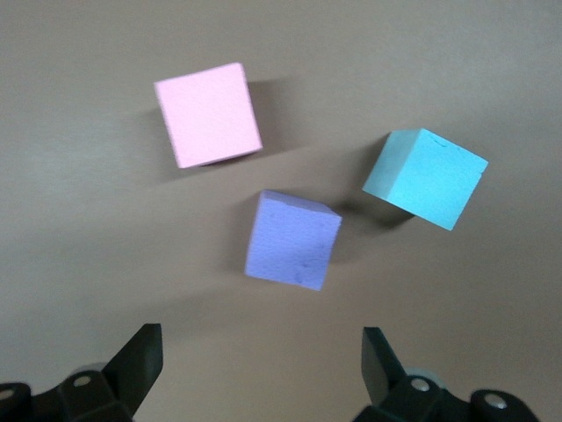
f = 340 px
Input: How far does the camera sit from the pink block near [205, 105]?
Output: ~23.2 cm
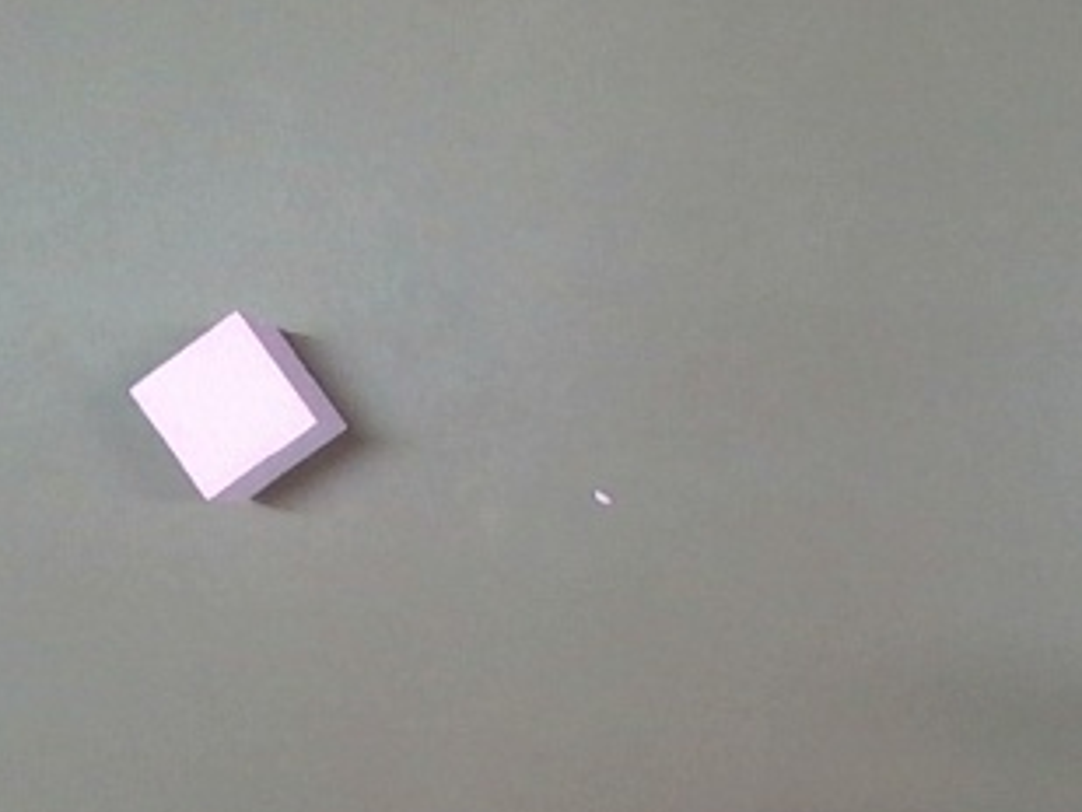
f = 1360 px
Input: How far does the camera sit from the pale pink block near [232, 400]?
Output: ~59.6 cm
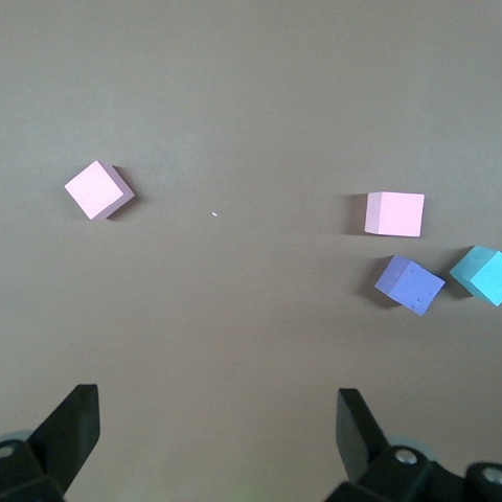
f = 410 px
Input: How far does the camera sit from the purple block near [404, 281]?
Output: ~57.7 cm
